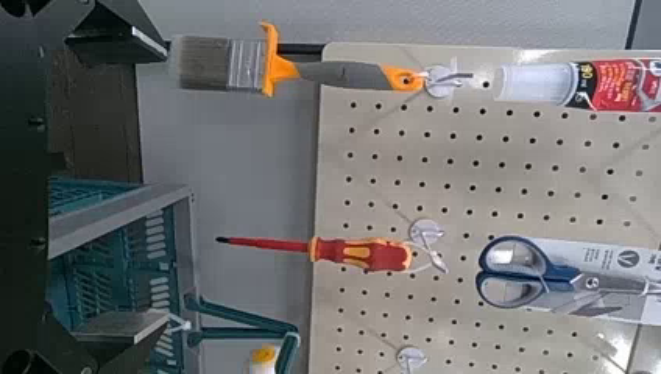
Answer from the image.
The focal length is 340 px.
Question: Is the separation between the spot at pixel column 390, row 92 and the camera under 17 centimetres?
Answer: No.

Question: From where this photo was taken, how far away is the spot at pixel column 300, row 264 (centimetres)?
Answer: It's roughly 47.5 centimetres from the lens.

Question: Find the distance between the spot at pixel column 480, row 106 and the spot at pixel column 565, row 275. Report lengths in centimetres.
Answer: approx 19.1 centimetres

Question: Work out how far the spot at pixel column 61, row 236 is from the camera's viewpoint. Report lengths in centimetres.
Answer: That's 19.1 centimetres.

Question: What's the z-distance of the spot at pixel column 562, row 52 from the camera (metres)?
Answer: 0.358 metres from the camera.

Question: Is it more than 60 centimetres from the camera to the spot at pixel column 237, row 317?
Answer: No.

